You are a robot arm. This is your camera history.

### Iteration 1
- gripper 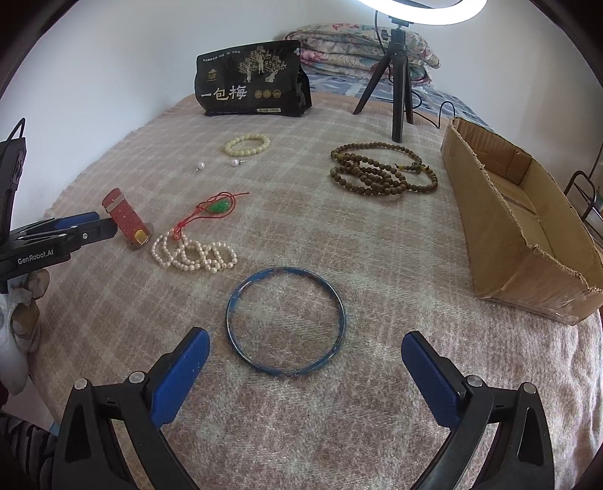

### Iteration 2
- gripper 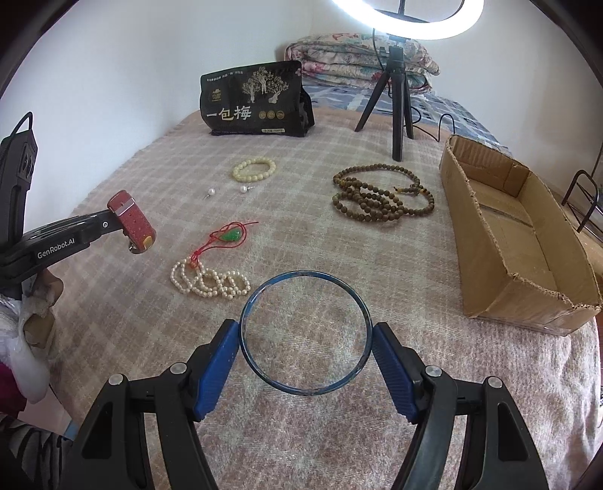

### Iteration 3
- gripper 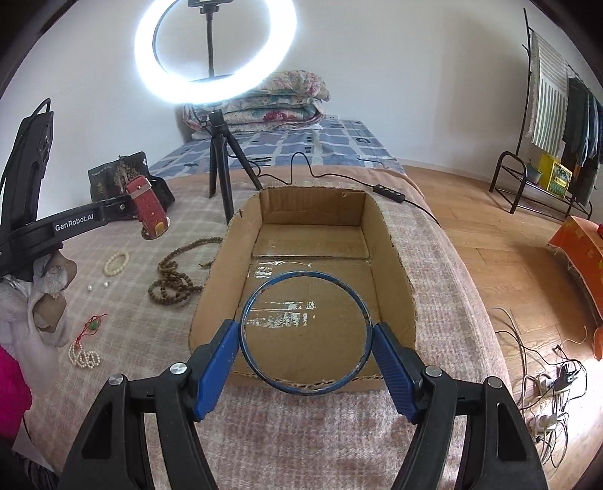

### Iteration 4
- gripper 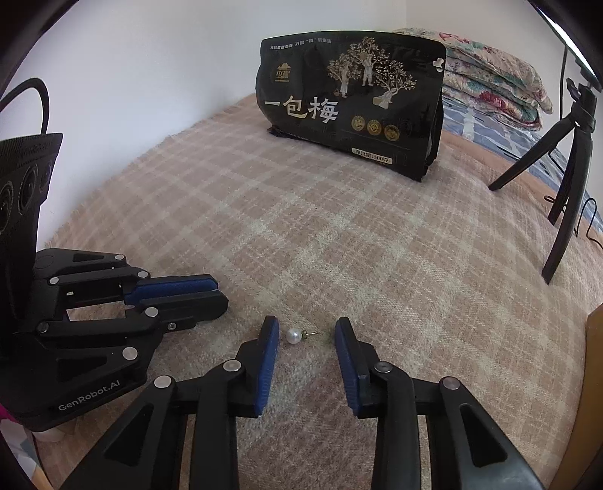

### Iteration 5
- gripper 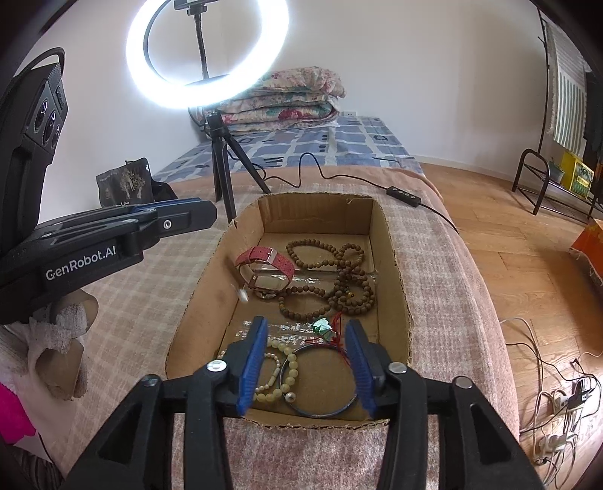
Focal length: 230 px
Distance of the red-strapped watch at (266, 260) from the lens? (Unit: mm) 220 millimeters.
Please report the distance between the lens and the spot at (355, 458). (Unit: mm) 132 millimeters.
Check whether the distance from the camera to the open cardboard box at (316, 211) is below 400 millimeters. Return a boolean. True
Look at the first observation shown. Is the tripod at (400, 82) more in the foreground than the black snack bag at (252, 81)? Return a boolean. True
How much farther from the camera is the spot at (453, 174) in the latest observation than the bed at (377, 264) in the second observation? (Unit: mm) 1107 millimeters.
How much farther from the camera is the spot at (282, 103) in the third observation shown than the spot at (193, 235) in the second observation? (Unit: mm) 692 millimeters.
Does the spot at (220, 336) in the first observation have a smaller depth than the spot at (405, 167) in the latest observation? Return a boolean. True
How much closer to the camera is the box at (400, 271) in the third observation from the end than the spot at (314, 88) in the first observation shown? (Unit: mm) 350 millimeters.
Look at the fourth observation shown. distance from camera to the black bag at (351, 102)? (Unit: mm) 196 millimeters.
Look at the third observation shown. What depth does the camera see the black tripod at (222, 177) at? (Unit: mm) 363 millimeters.
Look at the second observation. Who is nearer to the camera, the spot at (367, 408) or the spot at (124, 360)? The spot at (367, 408).
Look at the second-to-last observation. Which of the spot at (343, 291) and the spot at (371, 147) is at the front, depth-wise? The spot at (343, 291).
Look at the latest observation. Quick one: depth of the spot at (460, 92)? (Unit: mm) 974 millimeters.
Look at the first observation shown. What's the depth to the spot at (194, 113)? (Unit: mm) 416 millimeters.
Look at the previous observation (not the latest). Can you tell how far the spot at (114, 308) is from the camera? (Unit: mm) 135 millimeters.
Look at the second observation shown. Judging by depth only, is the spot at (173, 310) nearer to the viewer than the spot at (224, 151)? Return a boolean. True
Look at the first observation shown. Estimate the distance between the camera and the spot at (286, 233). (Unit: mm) 172 millimeters.
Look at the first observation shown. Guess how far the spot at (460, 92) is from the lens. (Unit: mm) 944 millimeters.
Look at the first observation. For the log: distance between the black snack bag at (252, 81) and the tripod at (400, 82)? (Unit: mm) 256 millimeters.
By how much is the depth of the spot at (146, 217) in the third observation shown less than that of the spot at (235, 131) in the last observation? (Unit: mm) 868 millimeters.
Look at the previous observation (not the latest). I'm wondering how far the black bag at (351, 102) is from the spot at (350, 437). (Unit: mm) 275 millimeters.
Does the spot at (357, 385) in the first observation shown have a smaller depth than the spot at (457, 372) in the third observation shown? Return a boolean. True
